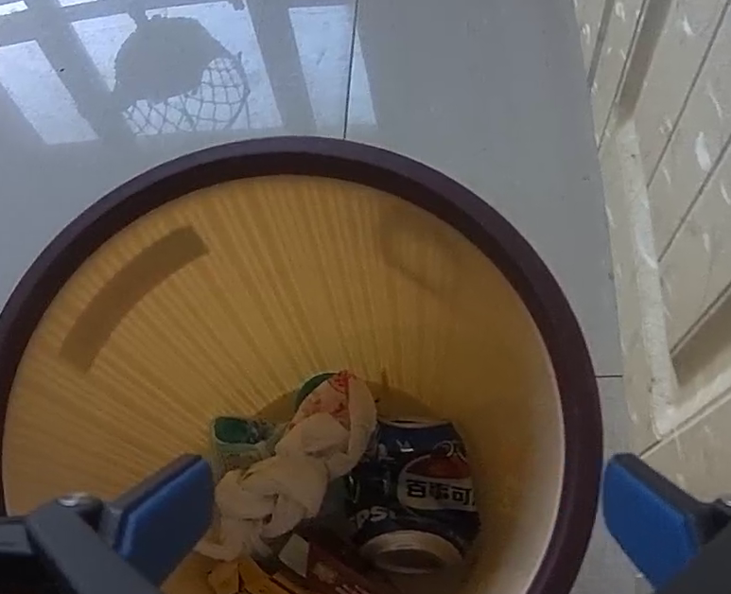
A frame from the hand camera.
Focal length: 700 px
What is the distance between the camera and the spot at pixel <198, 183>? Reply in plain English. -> 11.7 inches from the camera.
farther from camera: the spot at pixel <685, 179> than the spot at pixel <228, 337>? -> No
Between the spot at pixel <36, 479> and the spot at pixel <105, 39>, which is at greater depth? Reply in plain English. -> My answer is the spot at pixel <105, 39>.
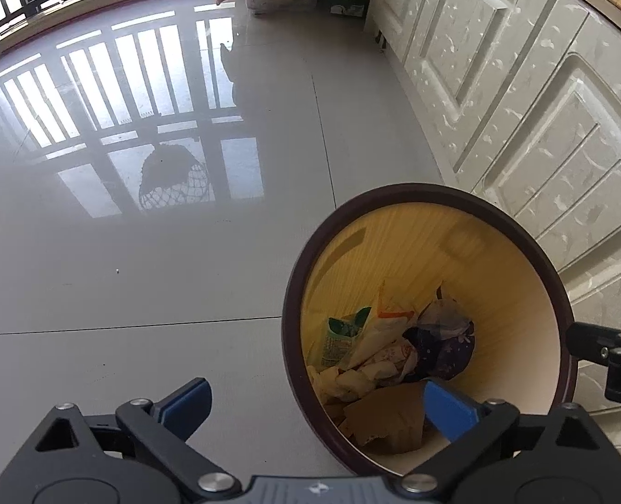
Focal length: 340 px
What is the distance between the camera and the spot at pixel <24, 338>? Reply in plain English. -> 17.1 inches from the camera.
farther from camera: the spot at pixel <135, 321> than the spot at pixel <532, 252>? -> Yes
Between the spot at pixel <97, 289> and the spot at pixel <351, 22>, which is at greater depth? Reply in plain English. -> My answer is the spot at pixel <351, 22>.
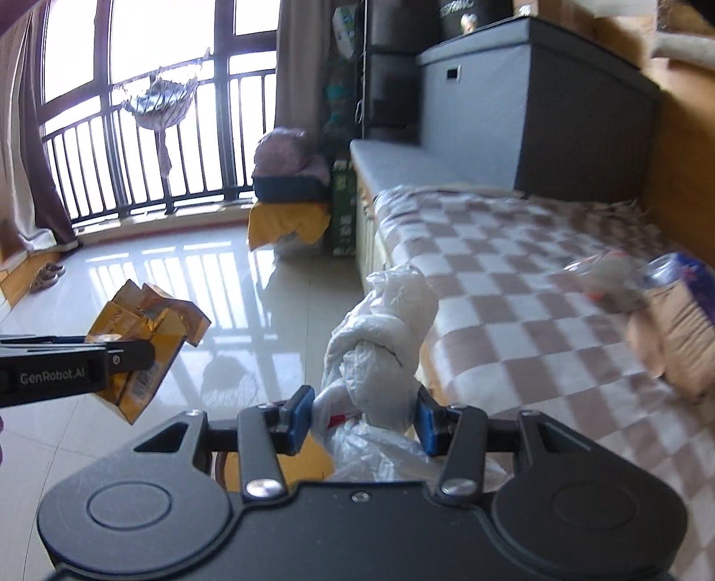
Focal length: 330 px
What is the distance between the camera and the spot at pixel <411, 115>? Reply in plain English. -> 42.1 inches from the camera.
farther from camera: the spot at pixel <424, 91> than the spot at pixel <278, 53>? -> No
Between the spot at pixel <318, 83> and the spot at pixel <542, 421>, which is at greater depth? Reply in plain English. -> My answer is the spot at pixel <318, 83>.
